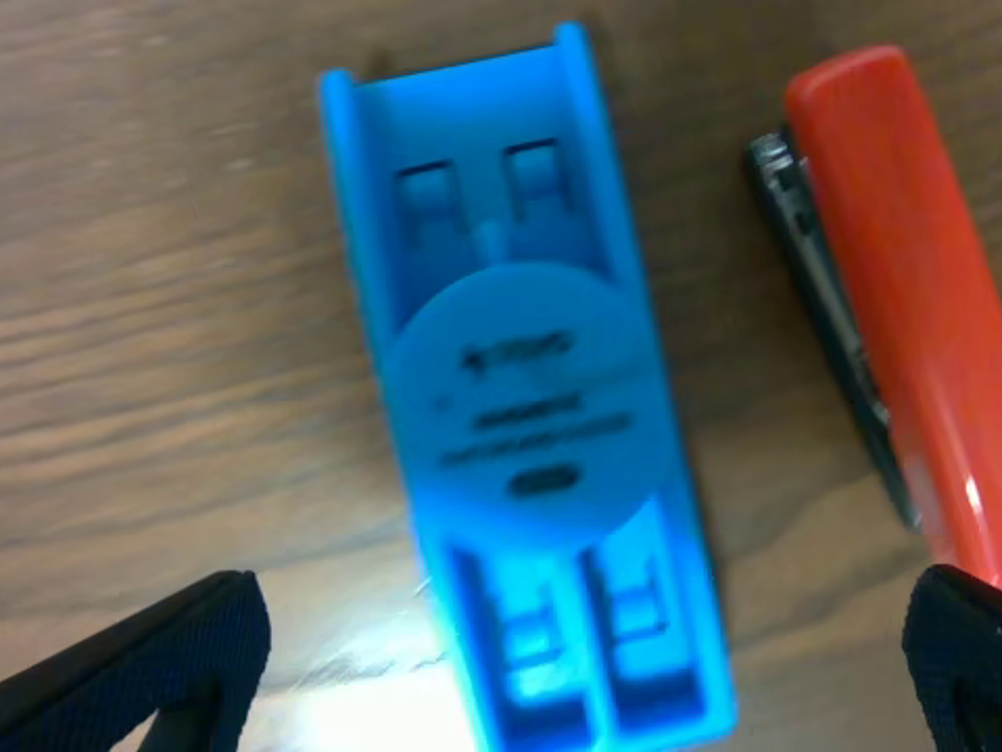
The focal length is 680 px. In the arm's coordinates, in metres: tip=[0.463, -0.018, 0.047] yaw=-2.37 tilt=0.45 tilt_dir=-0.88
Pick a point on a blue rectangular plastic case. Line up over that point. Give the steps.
Blue rectangular plastic case: pixel (525, 418)
Where the gripper would land: (573, 565)
Gap right in the picture ≈ -0.008 m
Gap up in the picture ≈ 0.027 m
Picture right, in the arm's axes = (cos(yaw), sin(yaw)) = (cos(-2.37), sin(-2.37)) = (-0.717, -0.697)
Picture up, in the arm's axes = (-sin(yaw), cos(yaw)) = (0.697, -0.717)
Move = gap right * picture right + gap up * picture up = -0.008 * (-0.717, -0.697) + 0.027 * (0.697, -0.717) = (0.025, -0.014) m
Target = tip + move = (0.463, -0.018) + (0.025, -0.014) = (0.488, -0.032) m
Distance to move = sqrt(0.025^2 + (-0.014)^2) = 0.029 m
Lined up before moving (within 0.02 m)? 0.029 >= 0.02, so no
